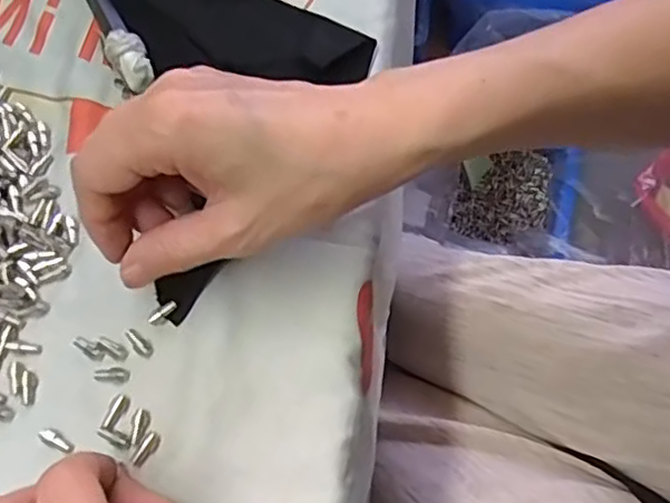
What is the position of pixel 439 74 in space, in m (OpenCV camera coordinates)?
(0.037, -0.063, 0.237)

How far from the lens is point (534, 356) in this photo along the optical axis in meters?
0.448

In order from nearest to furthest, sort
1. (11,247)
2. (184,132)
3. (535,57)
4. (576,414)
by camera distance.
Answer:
(184,132), (535,57), (11,247), (576,414)

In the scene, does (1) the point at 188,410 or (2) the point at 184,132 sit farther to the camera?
(1) the point at 188,410

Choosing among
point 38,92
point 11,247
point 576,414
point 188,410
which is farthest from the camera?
point 576,414

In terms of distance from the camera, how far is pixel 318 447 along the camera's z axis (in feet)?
0.829

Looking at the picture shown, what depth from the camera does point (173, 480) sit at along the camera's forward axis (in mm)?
249

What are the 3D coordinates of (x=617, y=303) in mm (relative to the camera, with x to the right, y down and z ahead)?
(185, 34, 438)

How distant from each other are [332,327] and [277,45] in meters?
0.137

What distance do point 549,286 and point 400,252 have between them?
111 mm

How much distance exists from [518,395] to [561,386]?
0.031 metres

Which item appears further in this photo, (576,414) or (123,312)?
(576,414)

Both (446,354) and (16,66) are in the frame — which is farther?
(446,354)

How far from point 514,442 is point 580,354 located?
0.079m

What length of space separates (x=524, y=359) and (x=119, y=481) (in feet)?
0.954

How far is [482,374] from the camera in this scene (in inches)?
18.58

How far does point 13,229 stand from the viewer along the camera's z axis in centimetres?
28.9

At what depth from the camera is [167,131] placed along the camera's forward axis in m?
0.212

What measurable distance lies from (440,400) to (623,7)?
0.326 m

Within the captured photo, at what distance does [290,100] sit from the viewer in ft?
0.745

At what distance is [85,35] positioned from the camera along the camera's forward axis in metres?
0.325

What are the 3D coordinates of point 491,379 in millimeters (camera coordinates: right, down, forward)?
(109, 90, 470)

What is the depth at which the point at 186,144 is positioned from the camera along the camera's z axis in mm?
214
